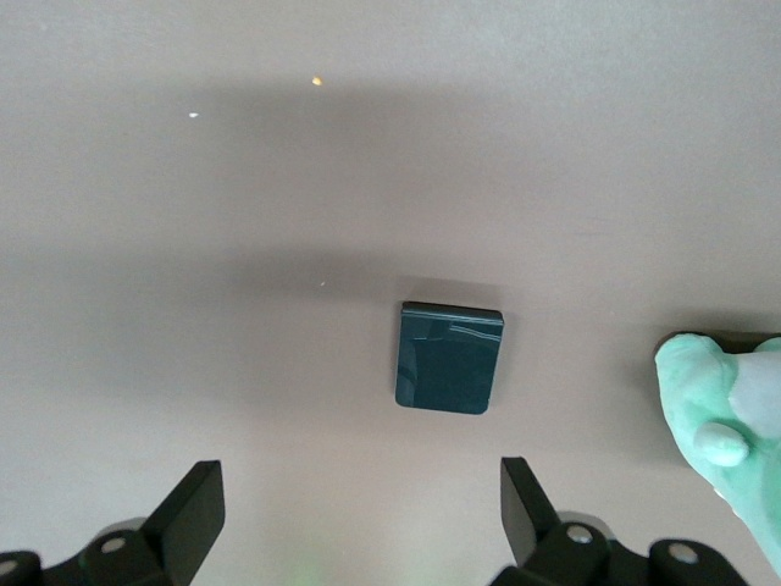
The arm must reach the small black phone seen at (449, 359), starting from the green plush toy seen at (732, 429); which direction across the image is that, left or right?
Left

If the small black phone seen at (449, 359) and the green plush toy seen at (732, 429) got mixed up and traded places, where would the small black phone seen at (449, 359) sit relative to the green plush toy seen at (732, 429) afterward, left or right?
Right

